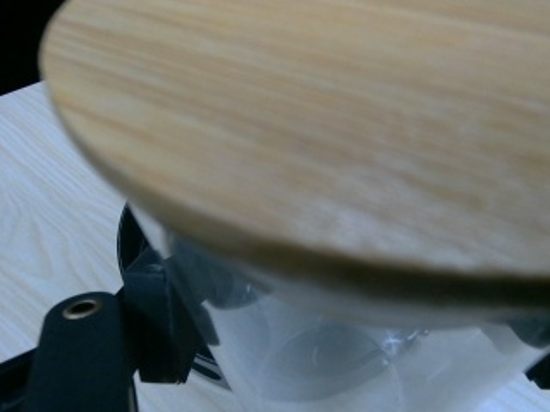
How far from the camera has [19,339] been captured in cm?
26.0

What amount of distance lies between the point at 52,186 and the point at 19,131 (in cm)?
11.2

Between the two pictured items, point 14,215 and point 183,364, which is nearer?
point 183,364

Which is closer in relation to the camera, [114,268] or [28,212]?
[114,268]

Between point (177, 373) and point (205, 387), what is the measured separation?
0.17 metres

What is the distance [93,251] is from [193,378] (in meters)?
0.14

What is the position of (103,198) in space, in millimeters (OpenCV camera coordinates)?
(-152, -7, 348)

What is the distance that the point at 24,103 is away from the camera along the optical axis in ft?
1.51

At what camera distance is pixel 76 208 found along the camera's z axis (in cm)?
34.0

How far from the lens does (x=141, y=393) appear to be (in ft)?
0.76

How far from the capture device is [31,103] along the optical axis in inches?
18.16

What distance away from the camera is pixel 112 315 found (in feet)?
0.22

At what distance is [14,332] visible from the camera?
263mm

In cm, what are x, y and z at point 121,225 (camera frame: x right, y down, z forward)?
(-10.9, 1.4, 27.6)

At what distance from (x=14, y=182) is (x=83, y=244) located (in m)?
0.12

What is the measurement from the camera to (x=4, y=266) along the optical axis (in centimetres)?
30.2

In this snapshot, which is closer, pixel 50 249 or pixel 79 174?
pixel 50 249

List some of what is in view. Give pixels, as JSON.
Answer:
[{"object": "clear glass jar", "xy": [332, 352]}]
